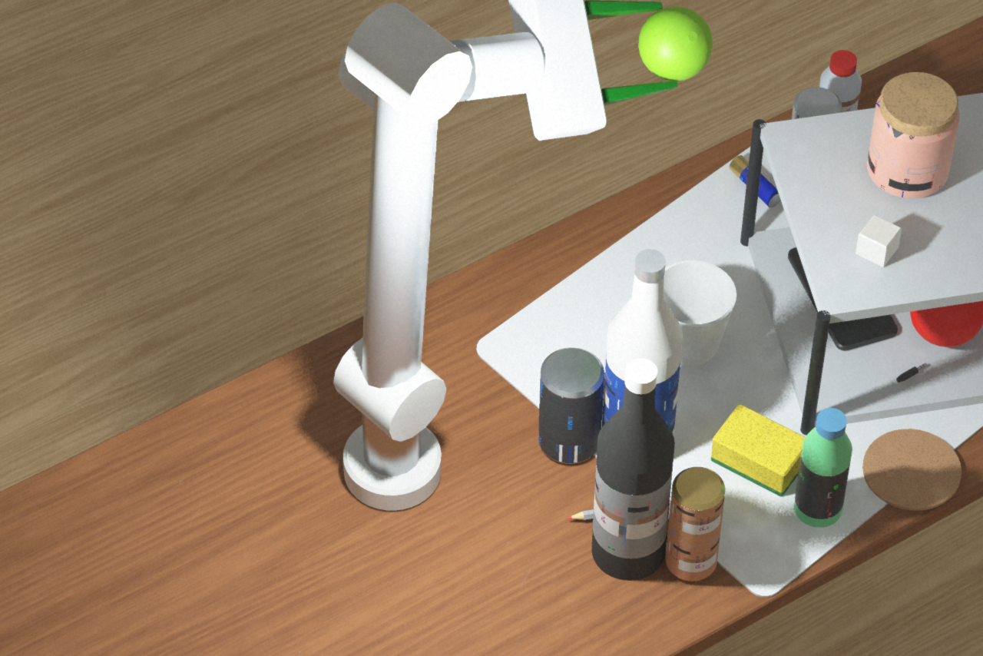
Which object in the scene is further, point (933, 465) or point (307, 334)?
point (307, 334)

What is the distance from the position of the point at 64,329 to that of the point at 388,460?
125.6cm

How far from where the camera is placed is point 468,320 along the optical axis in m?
3.323

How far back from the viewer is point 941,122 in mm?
3093

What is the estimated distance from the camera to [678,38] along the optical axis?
9.952 feet

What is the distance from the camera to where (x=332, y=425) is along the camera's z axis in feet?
10.605

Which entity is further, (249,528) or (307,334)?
(307,334)

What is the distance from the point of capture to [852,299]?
3091mm

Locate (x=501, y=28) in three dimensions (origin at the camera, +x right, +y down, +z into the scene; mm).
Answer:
(15, -458, 4646)

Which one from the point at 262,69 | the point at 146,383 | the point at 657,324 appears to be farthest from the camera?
the point at 262,69

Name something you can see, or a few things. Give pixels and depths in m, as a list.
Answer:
- can [695,523]: 3.023 m
- jar [913,135]: 3.099 m

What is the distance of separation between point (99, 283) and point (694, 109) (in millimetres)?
926

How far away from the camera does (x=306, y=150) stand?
448.7 cm

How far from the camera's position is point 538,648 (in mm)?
3060

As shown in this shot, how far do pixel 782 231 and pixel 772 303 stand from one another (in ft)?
0.344

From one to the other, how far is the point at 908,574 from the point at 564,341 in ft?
3.016

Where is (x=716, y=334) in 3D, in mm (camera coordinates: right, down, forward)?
(240, 7, 3238)

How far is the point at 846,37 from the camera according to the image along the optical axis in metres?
4.639
